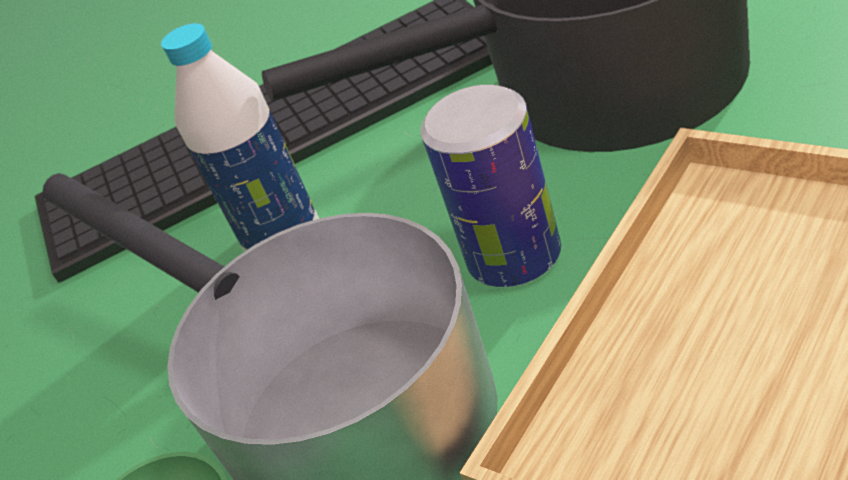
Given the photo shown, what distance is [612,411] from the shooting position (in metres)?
0.561

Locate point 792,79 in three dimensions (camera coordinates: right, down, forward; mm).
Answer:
(273, -119, 740)

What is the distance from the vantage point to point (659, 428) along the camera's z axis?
54.4 centimetres

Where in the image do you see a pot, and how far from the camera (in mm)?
[319, 346], 664 mm

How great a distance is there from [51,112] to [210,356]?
55.0 cm

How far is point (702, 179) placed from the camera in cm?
68.2

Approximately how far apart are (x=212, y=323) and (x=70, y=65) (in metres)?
0.627

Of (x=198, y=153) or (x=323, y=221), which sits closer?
(x=323, y=221)

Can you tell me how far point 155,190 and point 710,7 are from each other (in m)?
0.464

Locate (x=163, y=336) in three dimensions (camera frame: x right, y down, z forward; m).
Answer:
(-0.188, 0.070, 0.723)

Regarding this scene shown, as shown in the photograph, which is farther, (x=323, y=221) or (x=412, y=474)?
(x=323, y=221)

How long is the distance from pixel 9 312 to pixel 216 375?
11.17 inches

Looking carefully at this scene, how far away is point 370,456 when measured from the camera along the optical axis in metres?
0.503

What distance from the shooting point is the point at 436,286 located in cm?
61.2

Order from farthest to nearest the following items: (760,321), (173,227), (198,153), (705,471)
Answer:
(173,227)
(198,153)
(760,321)
(705,471)

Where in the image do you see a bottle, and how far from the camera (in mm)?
(234, 141), 677 mm

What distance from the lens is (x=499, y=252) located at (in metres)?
0.635

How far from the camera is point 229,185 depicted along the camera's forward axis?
69.9cm

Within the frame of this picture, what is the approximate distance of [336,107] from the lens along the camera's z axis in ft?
2.823
